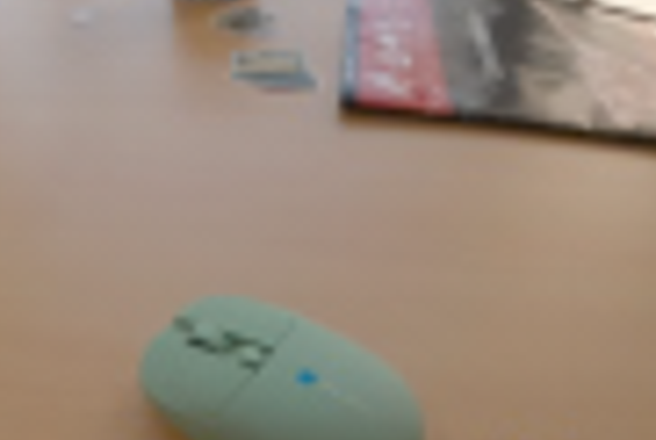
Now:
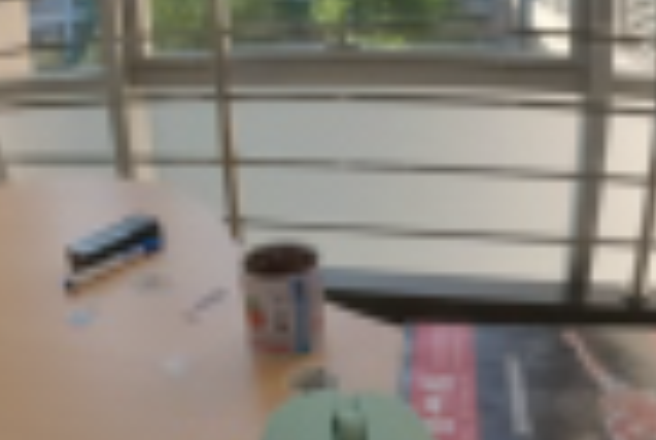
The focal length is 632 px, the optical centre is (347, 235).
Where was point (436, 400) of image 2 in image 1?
[390, 37]
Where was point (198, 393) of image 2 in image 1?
[108, 36]
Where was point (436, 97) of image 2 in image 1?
out of view
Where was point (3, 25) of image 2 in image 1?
out of view
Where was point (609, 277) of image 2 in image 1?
hidden
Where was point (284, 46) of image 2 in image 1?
out of view
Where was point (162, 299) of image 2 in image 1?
out of view
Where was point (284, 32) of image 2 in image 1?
out of view
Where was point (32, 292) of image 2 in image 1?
out of view
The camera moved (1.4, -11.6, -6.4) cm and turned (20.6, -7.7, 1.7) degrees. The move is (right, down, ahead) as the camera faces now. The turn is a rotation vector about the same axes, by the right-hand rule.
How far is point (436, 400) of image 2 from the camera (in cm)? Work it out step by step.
Same point in image 1: (390, 37)
Lens distortion: too large to triangulate
Estimated depth ≈ 50.1 cm
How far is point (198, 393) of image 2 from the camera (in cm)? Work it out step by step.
Same point in image 1: (108, 36)
Lens distortion: too large to triangulate
Estimated depth ≈ 52.8 cm
